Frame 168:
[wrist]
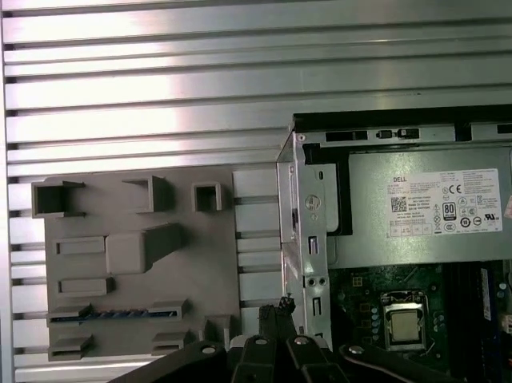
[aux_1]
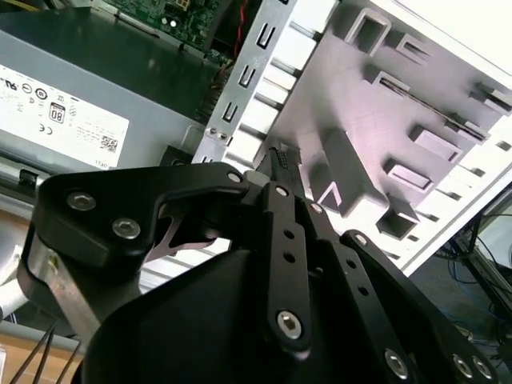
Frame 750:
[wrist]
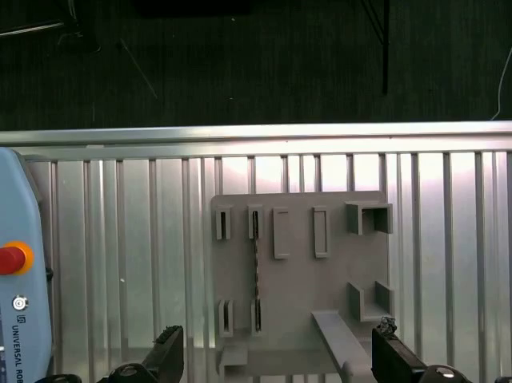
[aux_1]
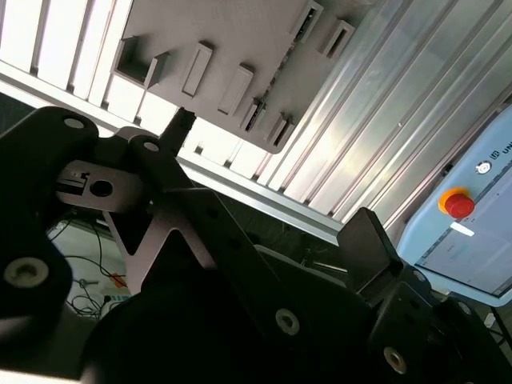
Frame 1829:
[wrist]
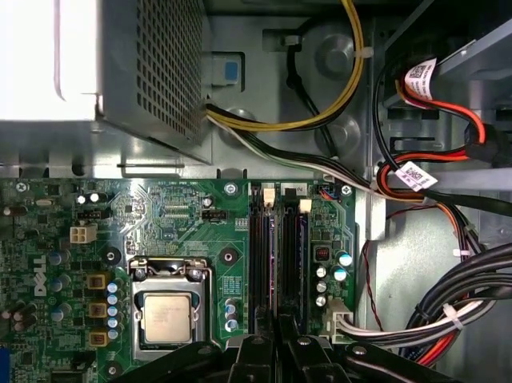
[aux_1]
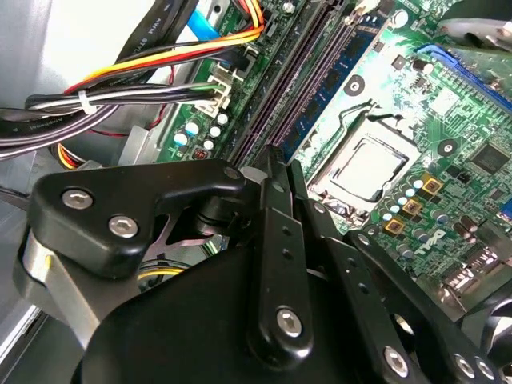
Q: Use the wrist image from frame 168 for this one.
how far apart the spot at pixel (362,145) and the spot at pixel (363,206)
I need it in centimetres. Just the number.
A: 4.1
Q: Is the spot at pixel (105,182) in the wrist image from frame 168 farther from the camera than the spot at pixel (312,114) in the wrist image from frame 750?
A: No
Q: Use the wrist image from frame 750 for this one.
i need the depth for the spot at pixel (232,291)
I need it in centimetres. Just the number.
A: 37.4
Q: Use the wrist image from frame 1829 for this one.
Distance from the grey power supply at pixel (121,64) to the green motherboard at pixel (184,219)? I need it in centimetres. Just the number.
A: 14.2
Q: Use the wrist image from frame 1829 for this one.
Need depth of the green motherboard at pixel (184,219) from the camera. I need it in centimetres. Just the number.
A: 20.1
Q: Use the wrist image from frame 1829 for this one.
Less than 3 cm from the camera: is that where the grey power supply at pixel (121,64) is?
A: No
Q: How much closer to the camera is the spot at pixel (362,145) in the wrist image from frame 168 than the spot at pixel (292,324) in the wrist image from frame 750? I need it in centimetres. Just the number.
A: 17.2
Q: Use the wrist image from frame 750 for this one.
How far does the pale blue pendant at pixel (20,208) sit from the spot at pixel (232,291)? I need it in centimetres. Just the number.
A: 25.3
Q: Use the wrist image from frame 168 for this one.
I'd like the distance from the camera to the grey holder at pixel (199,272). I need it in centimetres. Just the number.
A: 35.9
